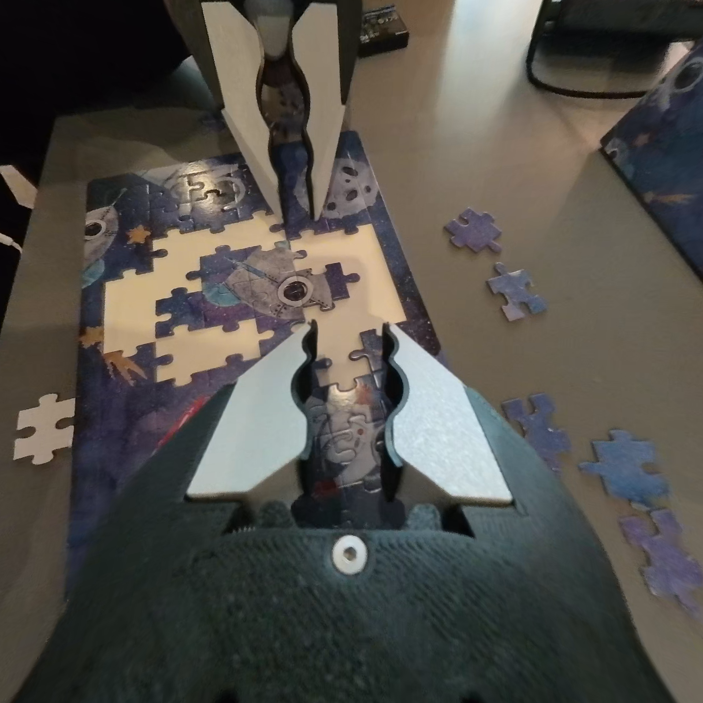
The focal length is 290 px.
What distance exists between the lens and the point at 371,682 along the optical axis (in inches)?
1.49

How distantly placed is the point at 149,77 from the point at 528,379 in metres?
0.396

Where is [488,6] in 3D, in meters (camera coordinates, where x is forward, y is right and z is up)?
(0.308, 0.143, 0.361)

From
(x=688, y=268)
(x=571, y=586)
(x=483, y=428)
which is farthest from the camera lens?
(x=688, y=268)

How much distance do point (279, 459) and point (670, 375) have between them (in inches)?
8.98

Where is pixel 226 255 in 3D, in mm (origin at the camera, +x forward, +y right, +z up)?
(205, -87, 67)

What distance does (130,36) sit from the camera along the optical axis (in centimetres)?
23.5

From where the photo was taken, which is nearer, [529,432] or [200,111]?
[529,432]

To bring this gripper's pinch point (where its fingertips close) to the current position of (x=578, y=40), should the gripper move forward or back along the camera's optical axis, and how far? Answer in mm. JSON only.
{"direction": "forward", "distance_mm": 110}

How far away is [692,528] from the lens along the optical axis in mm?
146

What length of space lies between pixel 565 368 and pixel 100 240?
0.323 m

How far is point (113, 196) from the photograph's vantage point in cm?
22.6

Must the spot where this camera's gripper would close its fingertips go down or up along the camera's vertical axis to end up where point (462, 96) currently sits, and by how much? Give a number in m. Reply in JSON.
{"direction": "up", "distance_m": 0.211}

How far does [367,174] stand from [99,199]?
0.675ft

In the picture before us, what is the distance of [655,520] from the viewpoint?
0.147 m

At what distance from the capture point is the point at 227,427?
0.078m

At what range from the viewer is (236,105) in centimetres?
16.3

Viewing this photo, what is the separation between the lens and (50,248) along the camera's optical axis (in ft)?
0.688

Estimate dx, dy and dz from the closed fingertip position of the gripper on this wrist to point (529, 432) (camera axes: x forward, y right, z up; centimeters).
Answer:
(0.9, 9.8, -5.9)

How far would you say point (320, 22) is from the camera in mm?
155

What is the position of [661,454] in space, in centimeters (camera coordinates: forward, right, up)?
(15.8, 16.6, -5.5)

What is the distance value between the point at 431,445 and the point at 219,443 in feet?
0.174

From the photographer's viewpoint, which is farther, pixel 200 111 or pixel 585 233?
pixel 200 111

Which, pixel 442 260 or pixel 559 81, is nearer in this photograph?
pixel 442 260

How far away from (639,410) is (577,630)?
18.0cm

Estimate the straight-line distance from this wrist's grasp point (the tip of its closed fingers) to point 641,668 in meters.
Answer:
0.132

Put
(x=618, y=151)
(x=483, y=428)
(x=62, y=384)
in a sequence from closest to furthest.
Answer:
(x=483, y=428), (x=62, y=384), (x=618, y=151)
